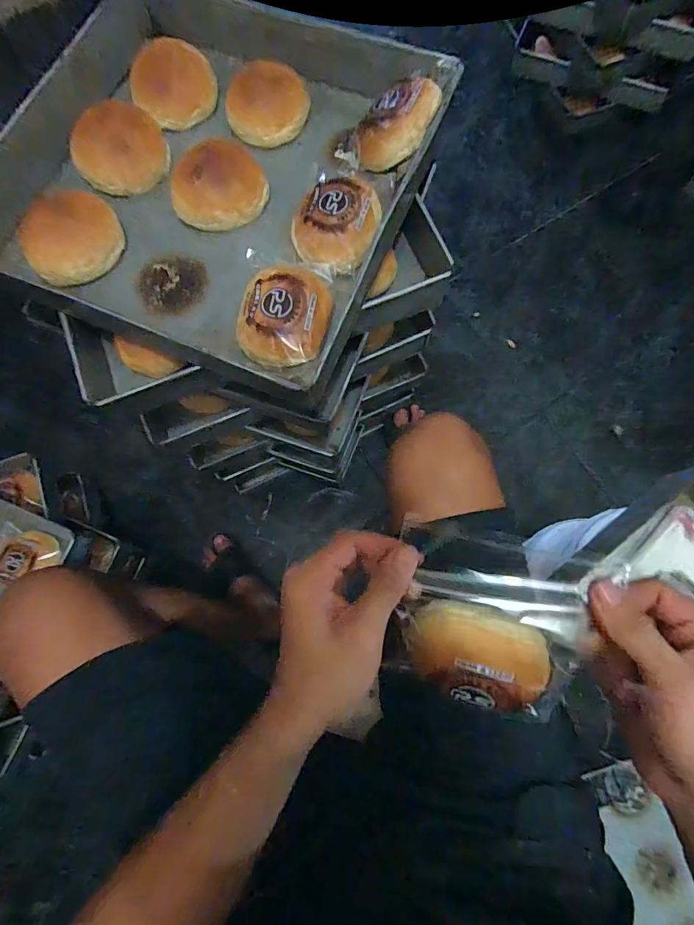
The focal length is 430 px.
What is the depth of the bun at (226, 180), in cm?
46.1
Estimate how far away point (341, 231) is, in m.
0.42
